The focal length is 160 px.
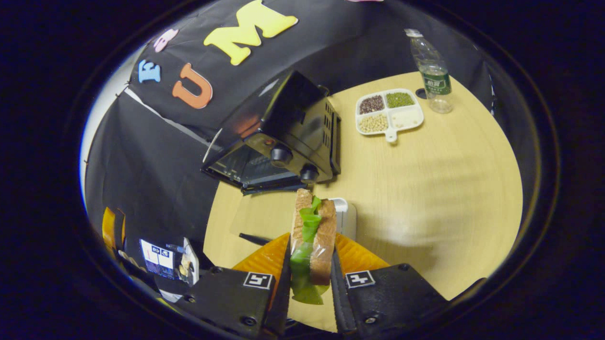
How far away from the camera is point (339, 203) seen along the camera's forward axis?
0.237 meters

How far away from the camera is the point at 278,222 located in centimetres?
37.9

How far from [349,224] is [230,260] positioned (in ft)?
1.652

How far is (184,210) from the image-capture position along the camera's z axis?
0.932 metres

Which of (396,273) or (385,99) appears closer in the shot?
(396,273)

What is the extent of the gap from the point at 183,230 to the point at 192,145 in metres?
0.813

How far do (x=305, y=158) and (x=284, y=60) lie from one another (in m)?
0.470

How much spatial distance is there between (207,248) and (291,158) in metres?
0.819

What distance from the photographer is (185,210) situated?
934 mm

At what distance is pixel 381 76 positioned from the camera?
393mm

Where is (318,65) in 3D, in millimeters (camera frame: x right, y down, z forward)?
(56, -424, 430)

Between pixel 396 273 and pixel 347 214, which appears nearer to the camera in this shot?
pixel 396 273

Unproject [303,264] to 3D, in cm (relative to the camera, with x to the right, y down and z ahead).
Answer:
(0.1, 7.5, 9.0)

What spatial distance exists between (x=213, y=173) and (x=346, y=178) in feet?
1.224

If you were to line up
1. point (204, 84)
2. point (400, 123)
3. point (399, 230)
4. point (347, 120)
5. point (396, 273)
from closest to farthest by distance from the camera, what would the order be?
1. point (396, 273)
2. point (399, 230)
3. point (400, 123)
4. point (347, 120)
5. point (204, 84)

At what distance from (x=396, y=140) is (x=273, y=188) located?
0.329 meters

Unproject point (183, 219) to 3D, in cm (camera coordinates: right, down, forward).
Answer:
(-97.5, 45.1, 92.0)

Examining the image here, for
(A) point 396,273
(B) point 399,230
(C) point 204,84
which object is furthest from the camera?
(C) point 204,84

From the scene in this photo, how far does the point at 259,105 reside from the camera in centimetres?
24.7

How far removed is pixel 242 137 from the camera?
0.215 meters

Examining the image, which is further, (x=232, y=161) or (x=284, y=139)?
(x=232, y=161)

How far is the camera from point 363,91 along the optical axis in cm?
39.5

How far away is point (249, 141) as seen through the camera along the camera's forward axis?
21.1 centimetres
